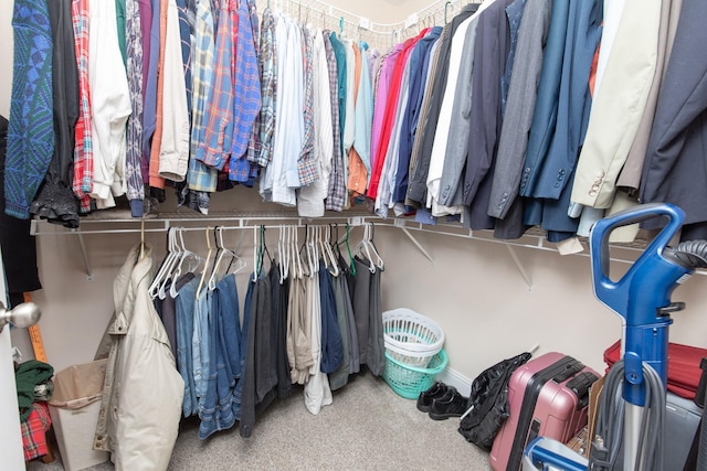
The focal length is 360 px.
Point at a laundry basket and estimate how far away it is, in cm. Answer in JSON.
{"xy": [413, 375], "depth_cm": 222.2}
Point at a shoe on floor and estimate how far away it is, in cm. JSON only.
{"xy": [449, 406], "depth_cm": 218.6}
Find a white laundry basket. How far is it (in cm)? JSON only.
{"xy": [411, 336], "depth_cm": 255.5}
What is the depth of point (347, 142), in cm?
191.7
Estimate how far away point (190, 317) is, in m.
1.734
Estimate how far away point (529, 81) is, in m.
1.383
